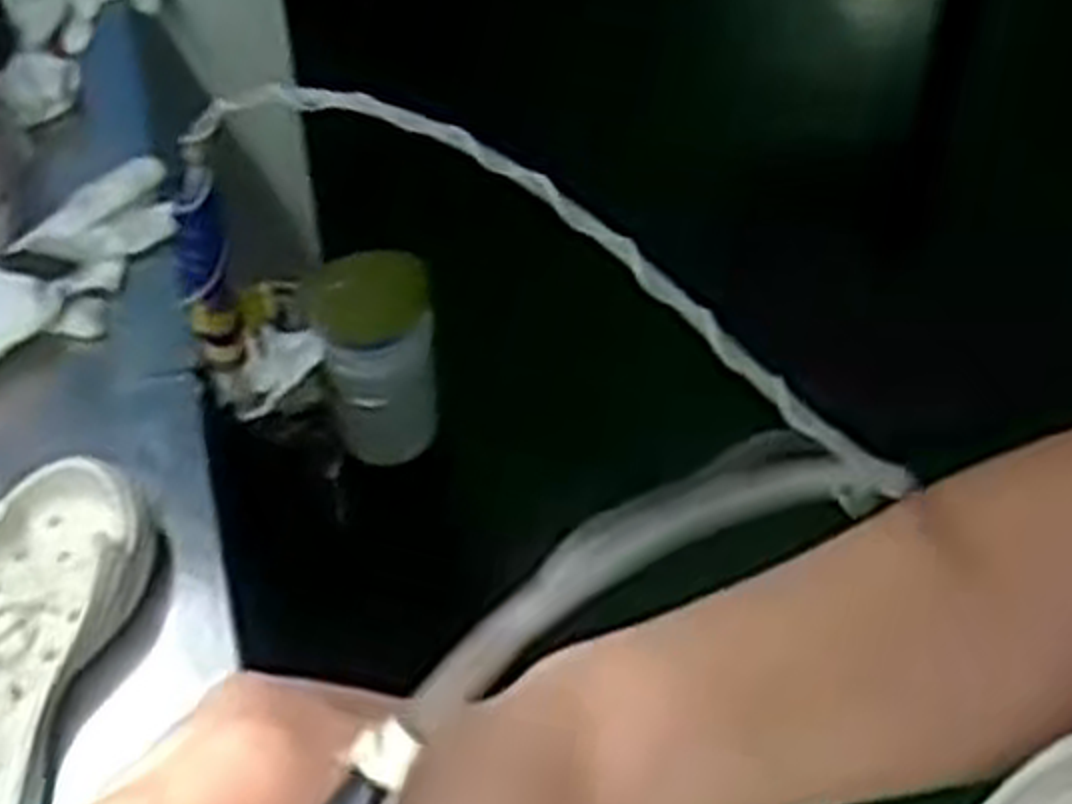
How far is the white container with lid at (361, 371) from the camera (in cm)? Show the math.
Endpoints: (361, 251), (392, 466)
True size ≈ 13.3 cm
Size in pixels = sqrt((392 - 361)^2 + (466 - 251)^2) = 217 px
Focal length ≈ 1560 px
Depth = focal length * true size / size in pixels = 1560 * 13.3 / 217 = 95.6 cm
